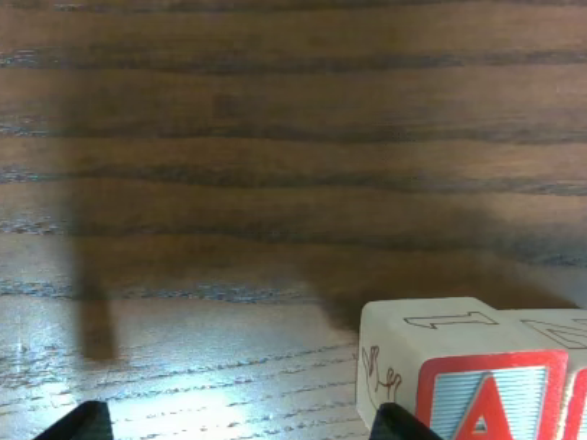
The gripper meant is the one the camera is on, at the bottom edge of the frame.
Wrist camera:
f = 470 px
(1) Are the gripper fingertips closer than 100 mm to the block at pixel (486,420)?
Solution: yep
